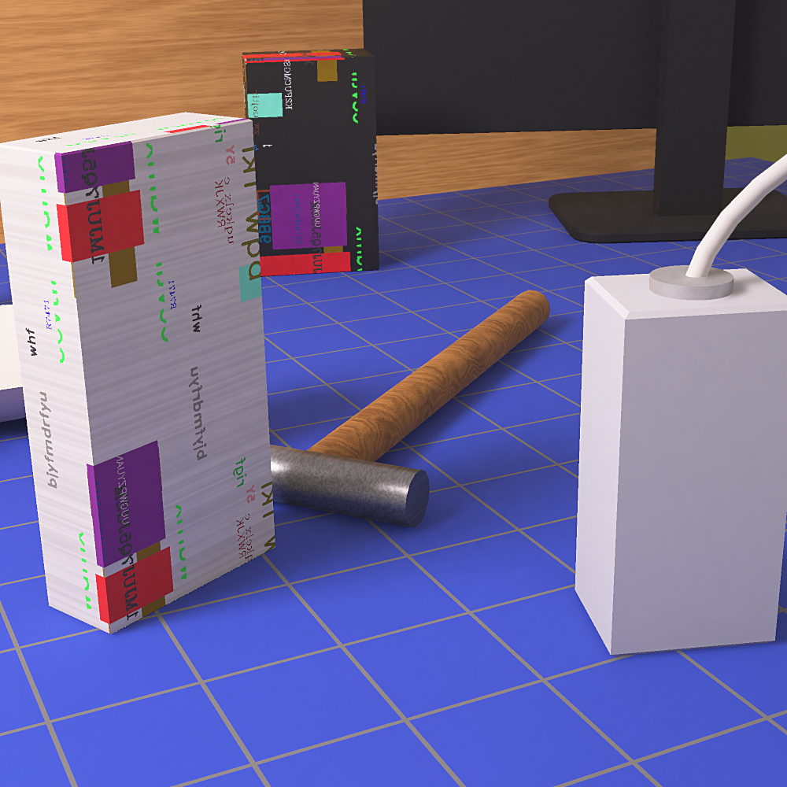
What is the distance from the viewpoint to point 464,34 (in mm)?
1124

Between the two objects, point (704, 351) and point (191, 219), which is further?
point (191, 219)

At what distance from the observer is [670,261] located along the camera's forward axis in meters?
1.050

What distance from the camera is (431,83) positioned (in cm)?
113.7

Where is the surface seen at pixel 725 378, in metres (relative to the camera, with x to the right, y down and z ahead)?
(0.116, -0.005, 0.464)

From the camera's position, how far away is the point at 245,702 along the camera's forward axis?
47.5cm

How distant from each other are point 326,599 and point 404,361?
0.305 metres

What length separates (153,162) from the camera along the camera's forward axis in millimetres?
489

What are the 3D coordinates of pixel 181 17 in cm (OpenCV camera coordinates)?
(-20.5, -36.2, 128.3)

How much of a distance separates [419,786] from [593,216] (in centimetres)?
80.7

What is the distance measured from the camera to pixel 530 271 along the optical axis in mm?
1031

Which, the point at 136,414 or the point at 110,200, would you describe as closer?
the point at 110,200

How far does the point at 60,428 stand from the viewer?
0.502 m

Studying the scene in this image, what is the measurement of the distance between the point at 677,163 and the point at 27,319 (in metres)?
0.770

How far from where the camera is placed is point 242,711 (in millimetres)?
469

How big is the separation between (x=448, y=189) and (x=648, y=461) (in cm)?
102.6

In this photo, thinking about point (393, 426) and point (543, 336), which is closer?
point (393, 426)
